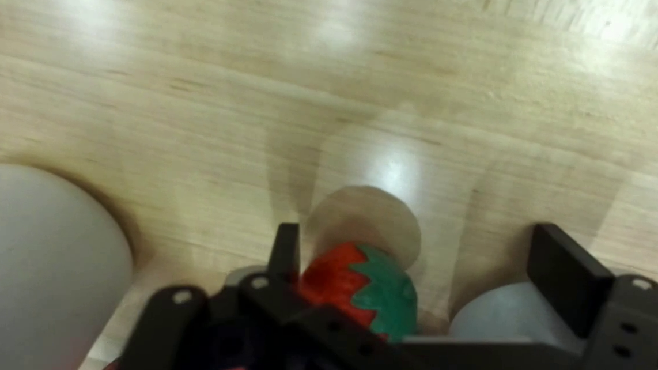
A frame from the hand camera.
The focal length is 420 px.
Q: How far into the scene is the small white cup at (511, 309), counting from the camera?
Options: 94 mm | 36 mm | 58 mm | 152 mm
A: 152 mm
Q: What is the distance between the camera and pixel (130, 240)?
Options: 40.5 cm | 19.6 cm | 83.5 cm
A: 19.6 cm
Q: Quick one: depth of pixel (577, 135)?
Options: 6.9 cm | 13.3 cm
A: 13.3 cm
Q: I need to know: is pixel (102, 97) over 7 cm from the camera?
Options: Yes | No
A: Yes
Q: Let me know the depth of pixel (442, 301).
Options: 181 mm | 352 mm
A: 181 mm
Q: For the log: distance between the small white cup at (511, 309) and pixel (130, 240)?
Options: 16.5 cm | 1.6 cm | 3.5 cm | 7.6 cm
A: 16.5 cm
